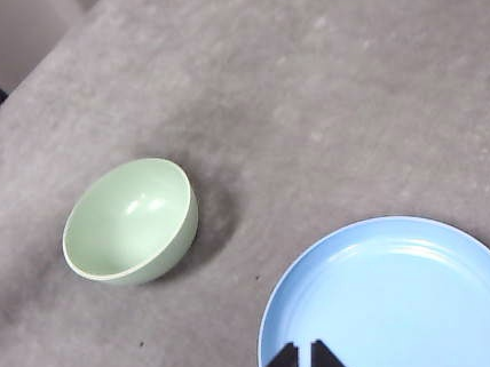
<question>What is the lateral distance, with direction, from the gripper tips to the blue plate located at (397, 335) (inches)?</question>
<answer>right: 2.9 inches</answer>
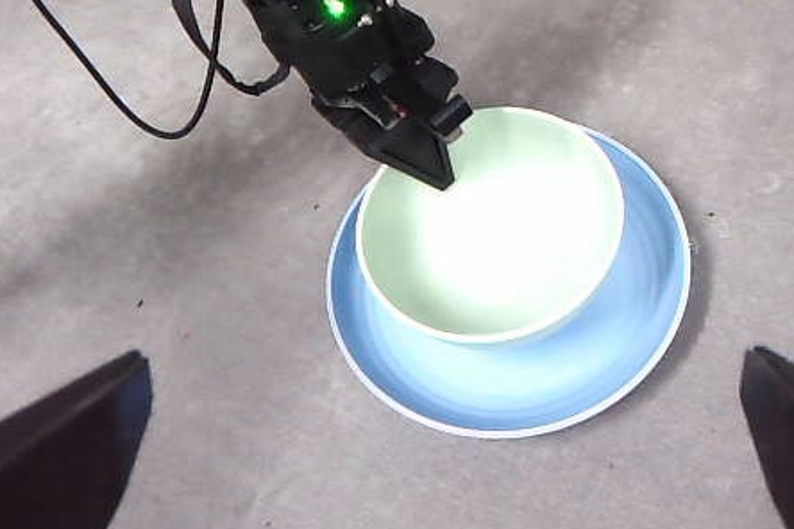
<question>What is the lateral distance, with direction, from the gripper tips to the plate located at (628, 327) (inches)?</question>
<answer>right: 3.8 inches</answer>
